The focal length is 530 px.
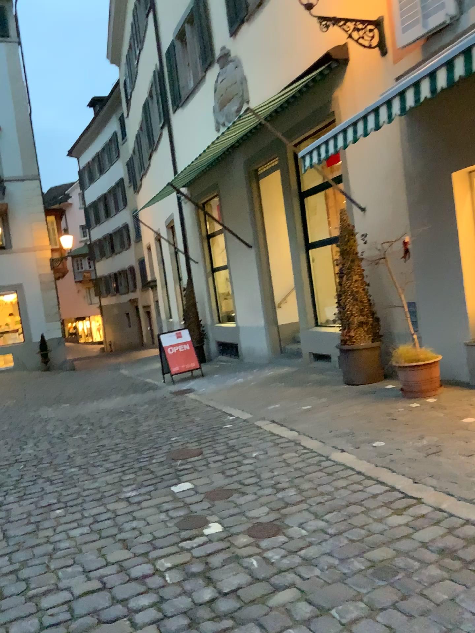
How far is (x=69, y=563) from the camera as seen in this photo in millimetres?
2805

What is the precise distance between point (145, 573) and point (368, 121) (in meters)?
3.66

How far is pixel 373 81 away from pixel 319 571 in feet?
12.2

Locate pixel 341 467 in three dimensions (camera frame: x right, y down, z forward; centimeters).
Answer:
(76, 115, 381)

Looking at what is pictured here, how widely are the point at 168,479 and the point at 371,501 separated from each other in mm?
1581

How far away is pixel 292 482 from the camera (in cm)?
367

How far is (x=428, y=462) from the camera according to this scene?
356 cm

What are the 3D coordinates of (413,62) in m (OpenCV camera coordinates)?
(1.29, -1.81, 3.83)

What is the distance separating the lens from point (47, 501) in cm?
376

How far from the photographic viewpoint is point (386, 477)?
347cm

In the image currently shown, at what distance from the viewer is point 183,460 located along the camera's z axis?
176 inches

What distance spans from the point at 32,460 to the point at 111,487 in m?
1.33

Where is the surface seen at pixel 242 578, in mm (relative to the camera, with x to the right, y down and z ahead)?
(29, 1265, 2469)

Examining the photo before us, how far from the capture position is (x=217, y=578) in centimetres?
249

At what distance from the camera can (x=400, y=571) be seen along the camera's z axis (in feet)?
7.73

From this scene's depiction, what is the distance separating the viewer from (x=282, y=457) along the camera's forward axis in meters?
4.23
